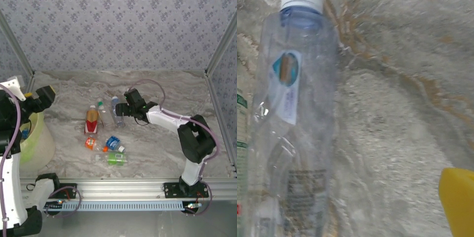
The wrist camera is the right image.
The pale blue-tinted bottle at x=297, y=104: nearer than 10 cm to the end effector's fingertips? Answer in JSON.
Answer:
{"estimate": true}
